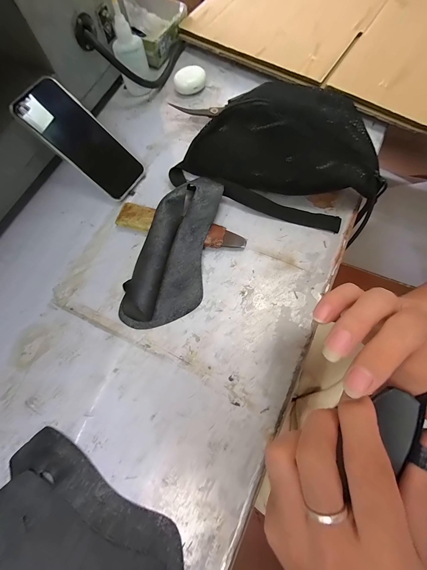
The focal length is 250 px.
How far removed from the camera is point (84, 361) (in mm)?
314

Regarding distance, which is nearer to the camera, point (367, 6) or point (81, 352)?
point (81, 352)

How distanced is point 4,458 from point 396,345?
40.8 centimetres

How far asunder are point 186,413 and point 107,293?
0.19m

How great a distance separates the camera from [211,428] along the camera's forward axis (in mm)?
286

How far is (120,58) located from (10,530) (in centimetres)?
63.6

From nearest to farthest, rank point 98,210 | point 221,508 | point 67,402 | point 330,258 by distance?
point 221,508
point 67,402
point 330,258
point 98,210

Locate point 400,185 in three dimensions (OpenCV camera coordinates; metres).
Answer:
(0.534, -0.283, 0.701)

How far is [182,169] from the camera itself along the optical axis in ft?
1.29

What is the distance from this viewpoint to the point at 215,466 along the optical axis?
27.6 centimetres

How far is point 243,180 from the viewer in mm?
382

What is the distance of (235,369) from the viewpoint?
0.31 meters

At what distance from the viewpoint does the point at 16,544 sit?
0.840 ft

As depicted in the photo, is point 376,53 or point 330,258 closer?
point 330,258

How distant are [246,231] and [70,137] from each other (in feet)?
0.92

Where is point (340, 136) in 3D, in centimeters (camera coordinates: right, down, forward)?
(16.0, -18.6, 30.8)

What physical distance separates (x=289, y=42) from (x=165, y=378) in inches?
23.36

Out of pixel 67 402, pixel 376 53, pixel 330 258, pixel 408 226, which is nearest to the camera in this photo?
pixel 67 402

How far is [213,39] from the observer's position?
0.44 m

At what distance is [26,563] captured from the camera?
25.5 cm

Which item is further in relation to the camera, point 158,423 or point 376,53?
point 376,53

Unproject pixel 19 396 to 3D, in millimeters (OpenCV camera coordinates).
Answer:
(-238, 137, 301)

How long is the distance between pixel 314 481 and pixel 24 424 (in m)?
0.33
